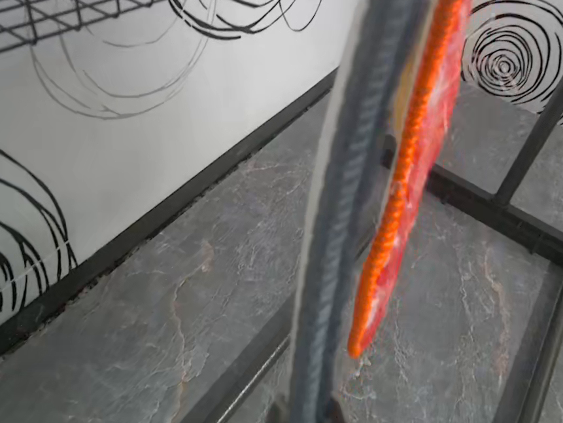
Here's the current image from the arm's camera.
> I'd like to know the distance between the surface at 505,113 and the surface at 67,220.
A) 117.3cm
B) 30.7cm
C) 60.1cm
C) 60.1cm
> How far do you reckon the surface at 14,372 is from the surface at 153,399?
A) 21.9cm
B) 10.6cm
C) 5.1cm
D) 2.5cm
B) 10.6cm
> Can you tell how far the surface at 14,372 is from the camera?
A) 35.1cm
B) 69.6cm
A) 35.1cm
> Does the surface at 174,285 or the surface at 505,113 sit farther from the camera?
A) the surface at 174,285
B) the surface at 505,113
B) the surface at 505,113
